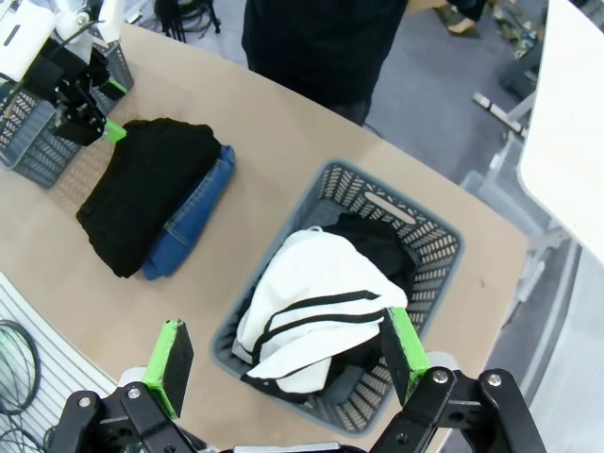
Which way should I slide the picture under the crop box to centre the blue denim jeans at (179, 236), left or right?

right

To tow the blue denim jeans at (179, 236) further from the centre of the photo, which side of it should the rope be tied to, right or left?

left

